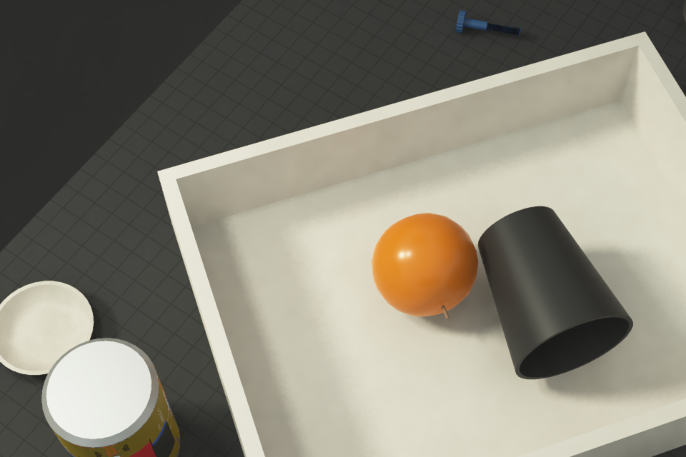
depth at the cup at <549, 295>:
767 millimeters
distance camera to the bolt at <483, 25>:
981 millimeters
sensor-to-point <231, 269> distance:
873 millimeters
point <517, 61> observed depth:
977 millimeters
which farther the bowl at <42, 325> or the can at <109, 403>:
The bowl
